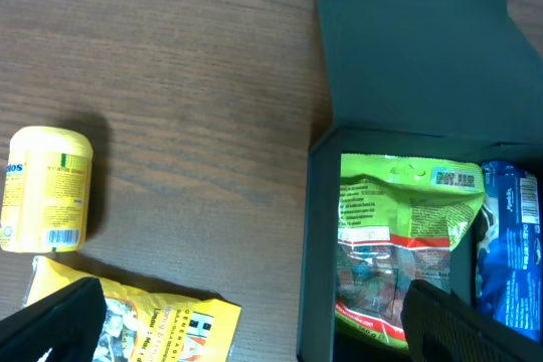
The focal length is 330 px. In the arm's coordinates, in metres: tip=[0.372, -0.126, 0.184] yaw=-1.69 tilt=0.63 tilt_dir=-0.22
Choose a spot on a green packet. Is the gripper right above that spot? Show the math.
Green packet: pixel (410, 196)
Where the gripper would land: (233, 257)
Error right in the picture ~ 0.141 m
Error up in the picture ~ 0.050 m
Picture right, in the arm's axes = (cos(yaw), sin(yaw)) = (cos(-1.69), sin(-1.69)) = (-0.119, -0.993)
Picture up, in the arm's axes = (-sin(yaw), cos(yaw)) = (0.993, -0.119)
Move = error right * picture right + error up * picture up = 0.141 * (-0.119, -0.993) + 0.050 * (0.993, -0.119) = (0.033, -0.146) m
New position = tip + move = (0.372, -0.126) + (0.033, -0.146) = (0.405, -0.272) m
Distance to move = sqrt(0.033**2 + (-0.146)**2) = 0.150 m
Lined up (within 0.02 m)? 0.150 >= 0.02, so no
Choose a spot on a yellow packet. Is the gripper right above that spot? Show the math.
Yellow packet: pixel (162, 327)
Where the gripper would land: (233, 257)
Error right in the picture ~ -0.054 m
Error up in the picture ~ -0.052 m
Picture right, in the arm's axes = (cos(yaw), sin(yaw)) = (cos(-1.69), sin(-1.69)) = (-0.119, -0.993)
Picture up, in the arm's axes = (-sin(yaw), cos(yaw)) = (0.993, -0.119)
Move = error right * picture right + error up * picture up = -0.054 * (-0.119, -0.993) + (-0.052) * (0.993, -0.119) = (-0.045, 0.060) m
New position = tip + move = (0.372, -0.126) + (-0.045, 0.060) = (0.327, -0.066) m
Distance to move = sqrt((-0.045)**2 + 0.060**2) = 0.075 m
Lined up (within 0.02 m)? 0.075 >= 0.02, so no
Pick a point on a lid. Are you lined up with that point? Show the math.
Lid: pixel (439, 71)
Where the gripper would land: (233, 257)
Error right in the picture ~ 0.163 m
Error up in the picture ~ 0.150 m
Picture right, in the arm's axes = (cos(yaw), sin(yaw)) = (cos(-1.69), sin(-1.69)) = (-0.119, -0.993)
Picture up, in the arm's axes = (-sin(yaw), cos(yaw)) = (0.993, -0.119)
Move = error right * picture right + error up * picture up = 0.163 * (-0.119, -0.993) + 0.150 * (0.993, -0.119) = (0.130, -0.180) m
New position = tip + move = (0.372, -0.126) + (0.130, -0.180) = (0.502, -0.306) m
Distance to move = sqrt(0.130**2 + (-0.180)**2) = 0.222 m
Lined up (within 0.02 m)? 0.222 >= 0.02, so no
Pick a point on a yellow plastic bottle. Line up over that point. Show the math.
Yellow plastic bottle: pixel (43, 215)
Where the gripper would land: (233, 257)
Error right in the picture ~ -0.138 m
Error up in the picture ~ 0.031 m
Picture right, in the arm's axes = (cos(yaw), sin(yaw)) = (cos(-1.69), sin(-1.69)) = (-0.119, -0.993)
Picture up, in the arm's axes = (-sin(yaw), cos(yaw)) = (0.993, -0.119)
Move = error right * picture right + error up * picture up = -0.138 * (-0.119, -0.993) + 0.031 * (0.993, -0.119) = (0.047, 0.133) m
New position = tip + move = (0.372, -0.126) + (0.047, 0.133) = (0.419, 0.007) m
Distance to move = sqrt(0.047**2 + 0.133**2) = 0.141 m
Already lined up (within 0.02 m)? 0.141 >= 0.02, so no
